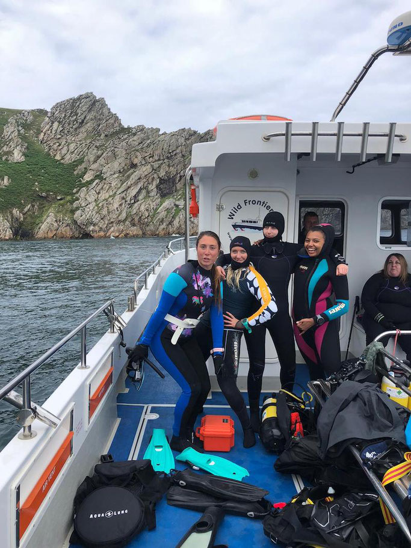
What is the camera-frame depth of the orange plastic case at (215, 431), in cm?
298.4
